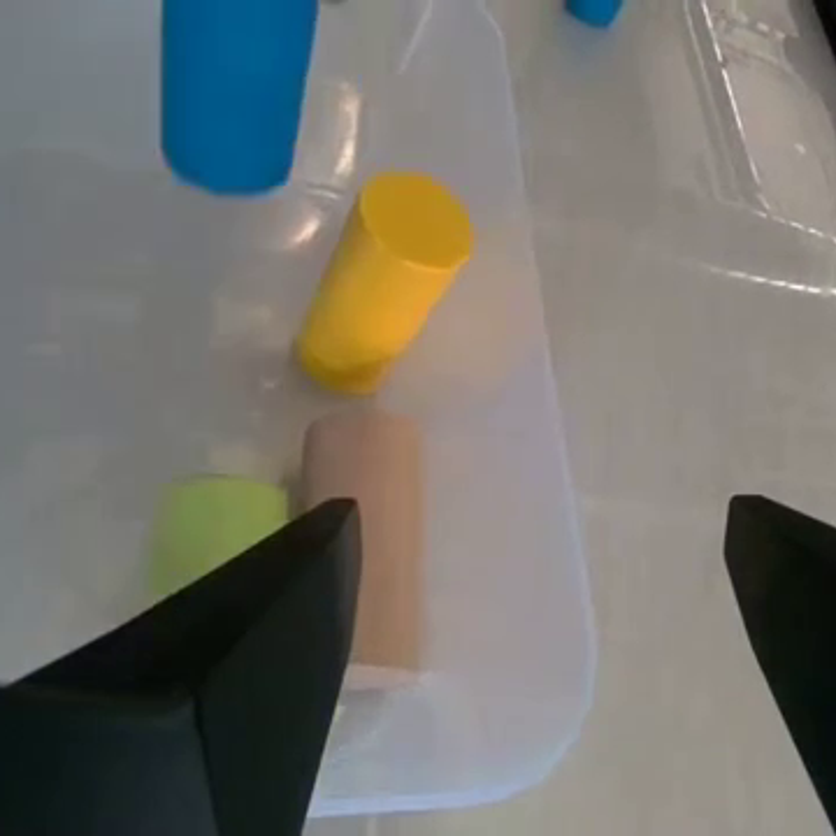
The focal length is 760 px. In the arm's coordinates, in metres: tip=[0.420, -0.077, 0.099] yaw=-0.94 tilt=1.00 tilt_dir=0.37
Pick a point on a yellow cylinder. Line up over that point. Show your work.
Yellow cylinder: pixel (379, 279)
Going straight down, the gripper lands at: (399, 667)
Error right in the picture ≈ -0.018 m
Error up in the picture ≈ 0.082 m
Picture right, in the arm's axes = (cos(yaw), sin(yaw)) = (cos(-0.94), sin(-0.94)) = (0.590, -0.808)
Picture up, in the arm's axes = (-sin(yaw), cos(yaw)) = (0.808, 0.590)
Move = error right * picture right + error up * picture up = -0.018 * (0.590, -0.808) + 0.082 * (0.808, 0.590) = (0.056, 0.063) m
New position = tip + move = (0.420, -0.077) + (0.056, 0.063) = (0.476, -0.014) m
Length of the move = sqrt(0.056^2 + 0.063^2) = 0.084 m
Already lined up (within 0.02 m)? 0.084 >= 0.02, so no
